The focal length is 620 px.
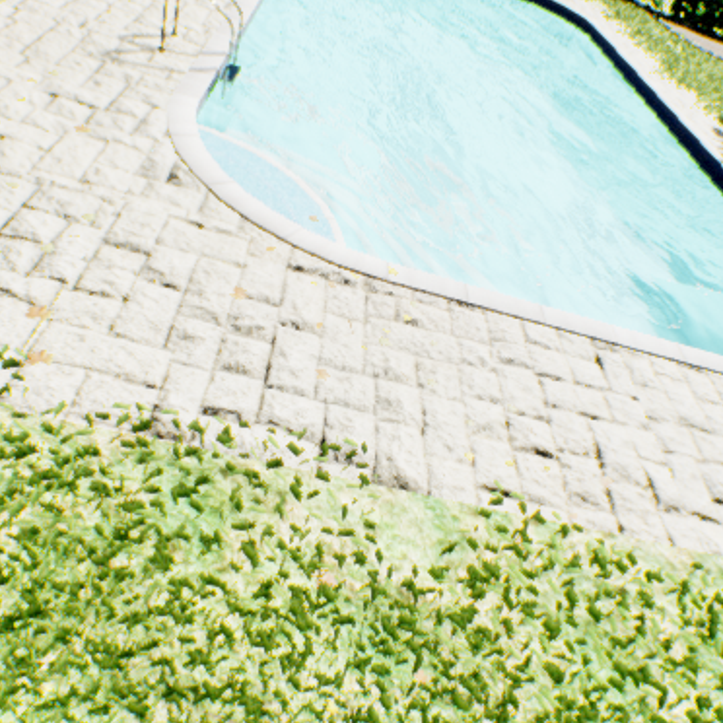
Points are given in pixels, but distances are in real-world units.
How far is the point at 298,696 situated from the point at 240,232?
4.01 meters

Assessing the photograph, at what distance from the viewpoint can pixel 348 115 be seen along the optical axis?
15.0 m

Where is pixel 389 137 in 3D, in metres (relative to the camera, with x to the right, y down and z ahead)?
(0.69, -5.39, 14.75)

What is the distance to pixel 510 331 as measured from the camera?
19.6 ft

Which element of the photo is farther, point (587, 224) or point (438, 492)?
point (587, 224)

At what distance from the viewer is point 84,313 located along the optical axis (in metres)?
4.47

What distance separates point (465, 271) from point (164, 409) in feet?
22.6

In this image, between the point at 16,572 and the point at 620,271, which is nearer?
the point at 16,572

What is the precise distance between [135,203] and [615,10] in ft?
84.9

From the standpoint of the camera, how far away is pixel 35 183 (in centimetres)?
536

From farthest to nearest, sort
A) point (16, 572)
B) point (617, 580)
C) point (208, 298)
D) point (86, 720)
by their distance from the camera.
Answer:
point (208, 298), point (617, 580), point (16, 572), point (86, 720)

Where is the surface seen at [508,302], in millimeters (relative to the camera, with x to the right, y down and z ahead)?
(1491, -609, 6258)

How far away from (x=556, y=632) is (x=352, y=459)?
5.40 ft

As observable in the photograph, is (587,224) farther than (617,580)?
Yes

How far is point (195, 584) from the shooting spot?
336 centimetres

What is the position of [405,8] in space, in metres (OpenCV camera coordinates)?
(1.59, -12.74, 22.13)

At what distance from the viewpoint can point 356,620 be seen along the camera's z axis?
3480 mm

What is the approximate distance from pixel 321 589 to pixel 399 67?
20.0 metres

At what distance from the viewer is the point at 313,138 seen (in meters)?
13.2

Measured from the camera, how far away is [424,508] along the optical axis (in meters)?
4.17

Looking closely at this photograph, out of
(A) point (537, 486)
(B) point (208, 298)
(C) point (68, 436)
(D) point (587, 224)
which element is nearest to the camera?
(C) point (68, 436)

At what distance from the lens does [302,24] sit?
20.4 meters

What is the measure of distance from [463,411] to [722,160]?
452 inches
